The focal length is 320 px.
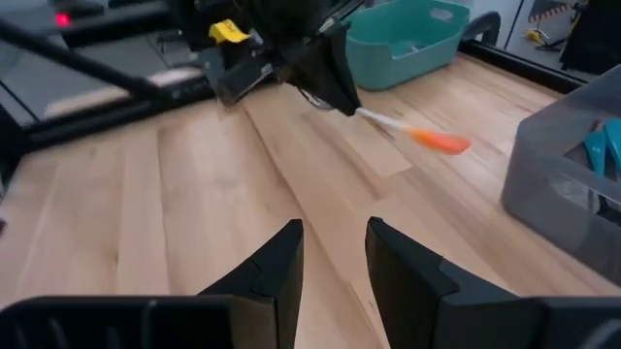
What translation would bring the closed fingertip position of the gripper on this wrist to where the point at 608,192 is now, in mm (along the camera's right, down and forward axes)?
(184, -8, 93)

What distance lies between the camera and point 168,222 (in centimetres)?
33.2

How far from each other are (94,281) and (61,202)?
152mm

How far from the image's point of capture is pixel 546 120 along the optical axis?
0.276 meters

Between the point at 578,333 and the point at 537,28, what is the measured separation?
3.359 m

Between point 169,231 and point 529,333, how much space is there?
0.332m

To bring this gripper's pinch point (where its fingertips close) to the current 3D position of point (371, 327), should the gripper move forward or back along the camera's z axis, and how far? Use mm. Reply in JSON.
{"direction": "forward", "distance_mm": 119}

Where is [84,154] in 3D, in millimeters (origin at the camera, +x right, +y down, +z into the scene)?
(-324, -32, 452)

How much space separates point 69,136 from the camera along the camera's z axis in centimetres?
48.1

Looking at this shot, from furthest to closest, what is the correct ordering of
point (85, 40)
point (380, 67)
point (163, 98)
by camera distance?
1. point (85, 40)
2. point (163, 98)
3. point (380, 67)

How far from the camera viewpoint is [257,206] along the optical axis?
33.3cm

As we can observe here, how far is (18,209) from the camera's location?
37.8cm

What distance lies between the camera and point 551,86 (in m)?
0.426

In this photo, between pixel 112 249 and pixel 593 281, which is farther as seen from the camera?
pixel 112 249

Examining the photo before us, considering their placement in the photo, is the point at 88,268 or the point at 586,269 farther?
the point at 88,268

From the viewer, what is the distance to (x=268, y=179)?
0.362m

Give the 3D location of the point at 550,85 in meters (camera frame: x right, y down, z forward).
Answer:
(0.332, -0.124, 0.427)

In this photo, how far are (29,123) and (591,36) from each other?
255.4 centimetres

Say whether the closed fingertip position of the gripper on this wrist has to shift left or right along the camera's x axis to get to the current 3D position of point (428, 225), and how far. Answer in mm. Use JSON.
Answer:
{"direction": "right", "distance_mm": 100}

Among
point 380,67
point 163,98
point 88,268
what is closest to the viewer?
point 88,268

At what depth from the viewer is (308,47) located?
0.870 feet

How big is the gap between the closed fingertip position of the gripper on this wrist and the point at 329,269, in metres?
0.170

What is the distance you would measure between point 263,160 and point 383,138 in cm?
15.3

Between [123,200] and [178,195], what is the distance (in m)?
0.067

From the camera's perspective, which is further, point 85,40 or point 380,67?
point 85,40

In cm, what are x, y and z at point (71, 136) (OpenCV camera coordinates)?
(-36.7, -6.2, 48.2)

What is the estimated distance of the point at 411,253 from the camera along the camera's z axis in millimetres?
78
